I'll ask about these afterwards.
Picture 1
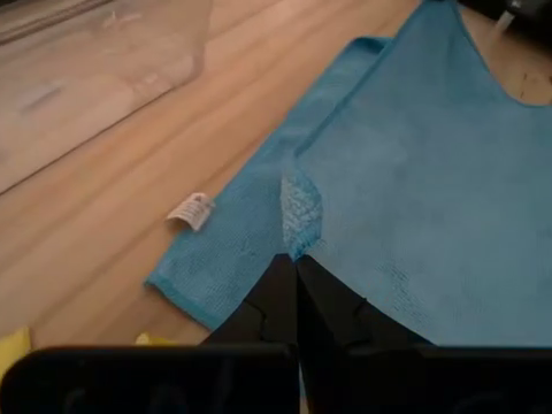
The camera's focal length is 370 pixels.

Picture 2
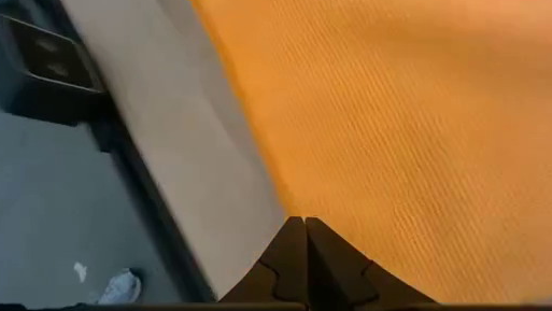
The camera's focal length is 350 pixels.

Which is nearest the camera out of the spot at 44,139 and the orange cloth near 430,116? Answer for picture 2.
It looks like the orange cloth near 430,116 is nearer.
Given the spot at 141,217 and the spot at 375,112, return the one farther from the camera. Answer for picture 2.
That would be the spot at 141,217.
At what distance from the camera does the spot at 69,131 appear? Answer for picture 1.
Around 8.5 in.
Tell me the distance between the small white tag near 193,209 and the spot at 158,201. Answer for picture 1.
0.8 in or so.
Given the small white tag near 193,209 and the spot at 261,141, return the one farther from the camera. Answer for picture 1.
The spot at 261,141.
